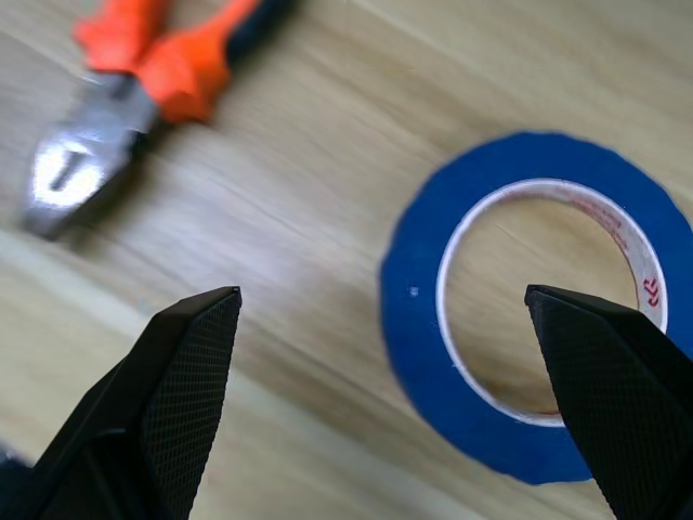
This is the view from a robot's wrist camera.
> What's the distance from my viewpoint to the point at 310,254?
approximately 15.1 cm
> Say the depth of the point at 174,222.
approximately 14.6 cm
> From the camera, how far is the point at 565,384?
approximately 8.6 cm
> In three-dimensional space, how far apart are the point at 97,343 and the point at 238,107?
approximately 9.5 cm
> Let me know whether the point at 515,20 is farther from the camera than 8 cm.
yes
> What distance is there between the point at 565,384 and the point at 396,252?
approximately 7.9 cm
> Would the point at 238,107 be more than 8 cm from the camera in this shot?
yes
